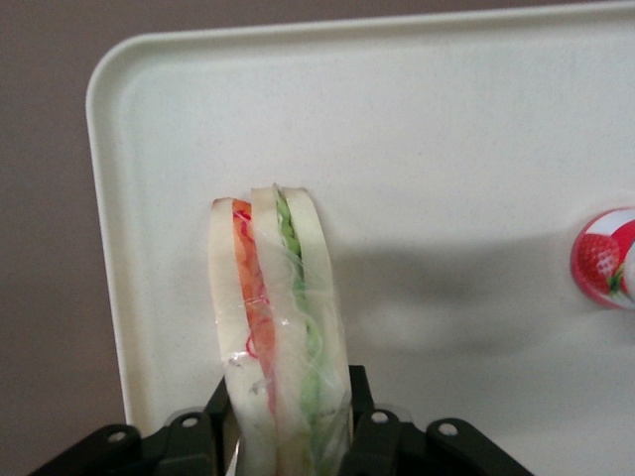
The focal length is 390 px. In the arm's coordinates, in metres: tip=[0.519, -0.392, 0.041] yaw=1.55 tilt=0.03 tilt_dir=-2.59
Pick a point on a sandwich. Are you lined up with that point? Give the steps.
Sandwich: pixel (282, 327)
Spot straight below the gripper: (291, 366)
Gap right in the picture ≈ -0.001 m
Gap up in the picture ≈ 0.029 m
Picture right, in the arm's axes = (cos(yaw), sin(yaw)) = (cos(1.55), sin(1.55)) = (0.021, 1.000)
Picture up, in the arm's axes = (-sin(yaw), cos(yaw)) = (-1.000, 0.021)
Move = gap right * picture right + gap up * picture up = -0.001 * (0.021, 1.000) + 0.029 * (-1.000, 0.021) = (-0.029, 0.000) m
Target = tip + move = (0.519, -0.392) + (-0.029, 0.000) = (0.490, -0.392) m
Distance to move = sqrt((-0.029)^2 + 0.000^2) = 0.029 m
Lined up (within 0.02 m)? 0.029 >= 0.02, so no
